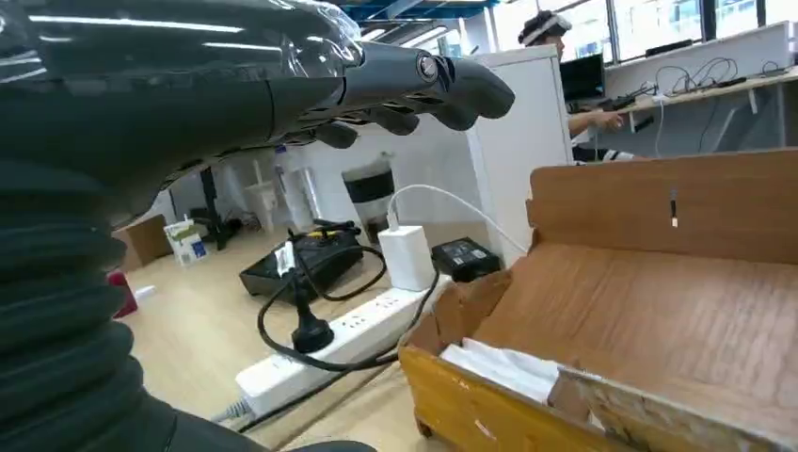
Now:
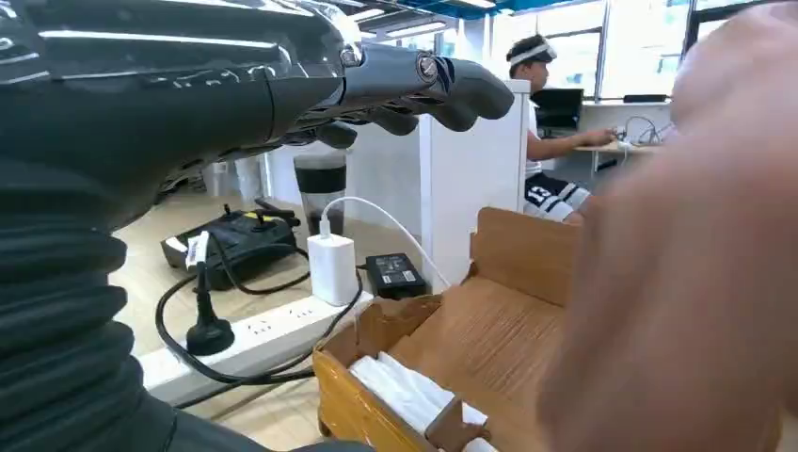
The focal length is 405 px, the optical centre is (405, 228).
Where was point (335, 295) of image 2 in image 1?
[415, 280]
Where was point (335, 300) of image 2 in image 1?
[416, 286]
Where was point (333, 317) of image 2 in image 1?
[419, 302]
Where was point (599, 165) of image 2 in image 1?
[636, 126]
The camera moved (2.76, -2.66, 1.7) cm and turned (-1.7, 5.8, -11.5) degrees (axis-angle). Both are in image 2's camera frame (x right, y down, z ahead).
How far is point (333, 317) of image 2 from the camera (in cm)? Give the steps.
Match in image 1: (419, 302)
Lens distortion: small
With the camera's turn undone = (419, 302) rotated by (1.7, -5.8, 11.5) degrees = (364, 287)
Shift in x = 364 - 333 = 31 px
Pixels from centre = 364 - 405 = -41 px
Depth = (focal length * move right - pixels from centre * move ahead) / shift = (405 * 2.76 - (-41) * 1.7) / 31 = (1117.8 - (-69.7)) / 31 = 1187.5 / 31 = 38.3 cm
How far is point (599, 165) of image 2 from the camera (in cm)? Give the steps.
Match in image 1: (636, 126)
Lens distortion: small
With the camera's turn undone = (636, 126) rotated by (1.7, -5.8, 11.5) degrees = (602, 161)
Shift in y = 161 - 165 = -4 px, too small to triangulate
Depth by eye ≈ 217.5 cm
